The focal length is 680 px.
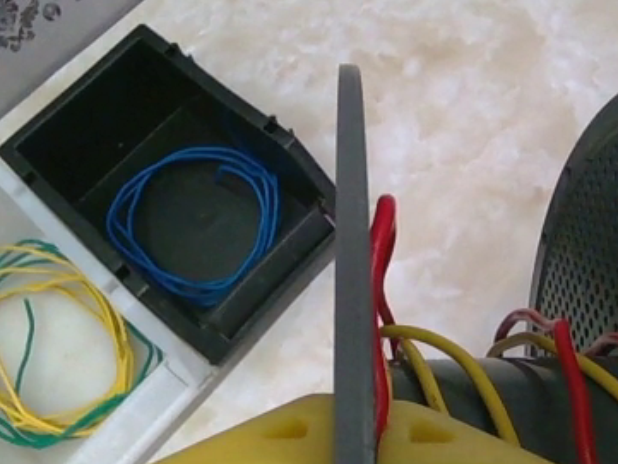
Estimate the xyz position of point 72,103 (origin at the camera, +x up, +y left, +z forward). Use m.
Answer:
(0.079, 0.145, 0.418)

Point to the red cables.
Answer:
[572, 387]

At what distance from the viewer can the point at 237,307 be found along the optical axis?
1.267 feet

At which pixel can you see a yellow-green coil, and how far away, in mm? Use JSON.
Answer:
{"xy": [29, 339], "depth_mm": 433}

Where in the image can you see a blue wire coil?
[196, 216]

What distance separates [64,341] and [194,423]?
101mm

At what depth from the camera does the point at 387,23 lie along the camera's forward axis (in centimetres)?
49.0

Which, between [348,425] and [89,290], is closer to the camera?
[348,425]

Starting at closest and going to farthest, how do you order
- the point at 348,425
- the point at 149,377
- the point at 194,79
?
the point at 348,425 < the point at 149,377 < the point at 194,79

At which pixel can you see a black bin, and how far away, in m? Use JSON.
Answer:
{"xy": [72, 125], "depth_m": 0.429}

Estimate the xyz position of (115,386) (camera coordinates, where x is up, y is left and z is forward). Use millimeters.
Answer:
(-88, 111, 402)

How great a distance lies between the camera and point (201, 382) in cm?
38.3

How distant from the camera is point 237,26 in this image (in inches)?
20.26

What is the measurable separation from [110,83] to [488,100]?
0.819 feet

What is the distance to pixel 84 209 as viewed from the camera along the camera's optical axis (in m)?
0.47

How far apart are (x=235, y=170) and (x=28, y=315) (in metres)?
0.16

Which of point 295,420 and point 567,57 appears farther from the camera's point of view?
point 567,57

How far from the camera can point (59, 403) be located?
16.56 inches

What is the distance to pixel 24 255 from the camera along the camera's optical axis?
44.5 cm

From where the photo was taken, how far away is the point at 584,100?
43.7 centimetres

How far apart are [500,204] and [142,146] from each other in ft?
0.82
